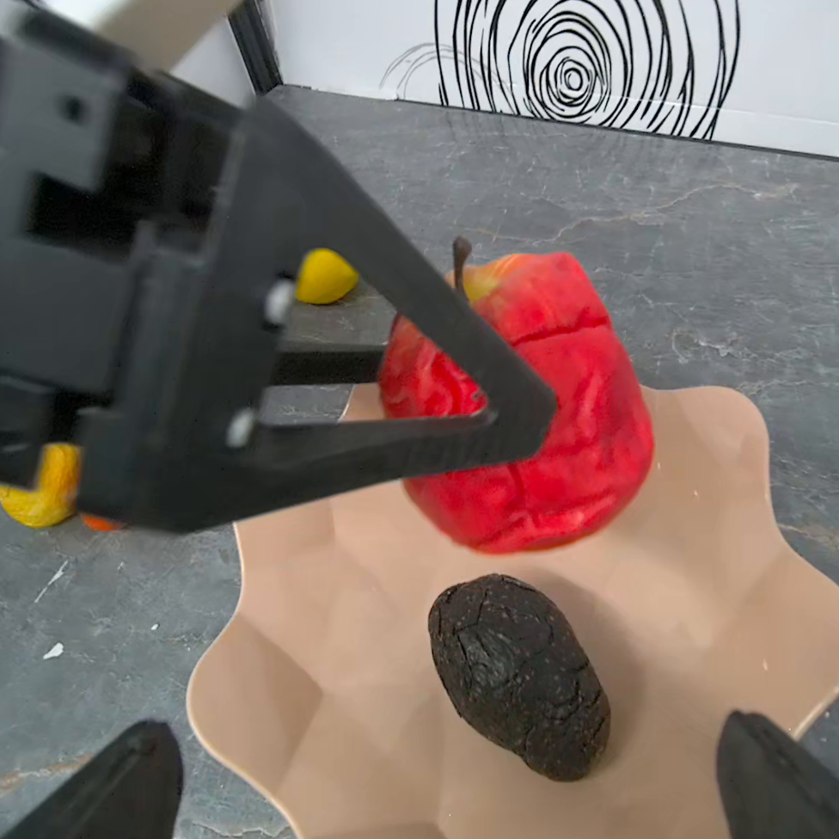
Operator: From where this photo was taken, how far away is the avocado? Answer in a sentence.
Robot: I'd say 20.9 cm.
Operator: will need to grip the avocado, how wide is it
Answer in a sentence.
Robot: I'd estimate 5.3 cm.
Operator: The red apple — depth? Tell me briefly.
Robot: 13.5 cm from the camera.
Operator: Measure the avocado at pixel (519, 676) to the red apple at pixel (568, 439), straight line. Tell me briefly.
Robot: Looks like 11.2 cm.
